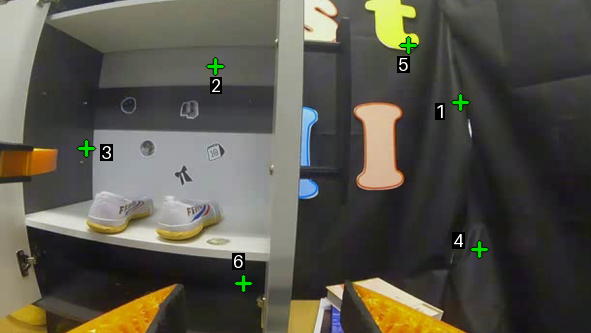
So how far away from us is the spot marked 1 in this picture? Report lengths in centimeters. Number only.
98.3

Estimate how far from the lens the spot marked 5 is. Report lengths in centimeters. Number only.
99.7

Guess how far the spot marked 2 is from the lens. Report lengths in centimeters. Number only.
68.4

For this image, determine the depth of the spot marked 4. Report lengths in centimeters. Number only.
89.3

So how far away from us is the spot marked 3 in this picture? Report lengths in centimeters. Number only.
63.9

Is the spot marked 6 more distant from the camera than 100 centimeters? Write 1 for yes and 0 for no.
0

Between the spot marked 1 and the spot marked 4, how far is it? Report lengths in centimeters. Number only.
57.9

